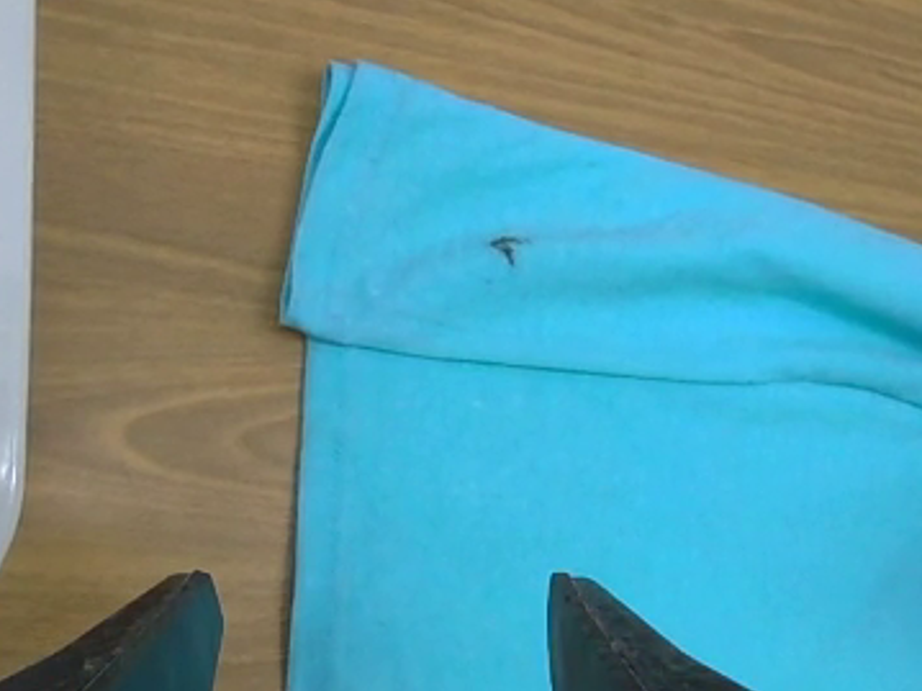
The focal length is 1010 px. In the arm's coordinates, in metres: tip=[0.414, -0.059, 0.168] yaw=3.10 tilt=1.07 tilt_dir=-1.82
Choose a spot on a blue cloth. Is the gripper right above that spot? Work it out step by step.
Blue cloth: pixel (902, 489)
Where the gripper would land: (213, 610)
Gap right in the image: about 0.261 m
Gap up in the image: about 0.046 m
Image right, in the arm's axes = (cos(yaw), sin(yaw)) = (cos(3.10), sin(3.10)) = (-0.999, 0.042)
Image up, in the arm's axes = (-sin(yaw), cos(yaw)) = (-0.042, -0.999)
Move = gap right * image right + gap up * image up = 0.261 * (-0.999, 0.042) + 0.046 * (-0.042, -0.999) = (-0.263, -0.035) m
New position = tip + move = (0.414, -0.059) + (-0.263, -0.035) = (0.151, -0.094) m
Distance to move = sqrt((-0.263)^2 + (-0.035)^2) = 0.265 m
Lined up (within 0.02 m)? 0.265 >= 0.02, so no
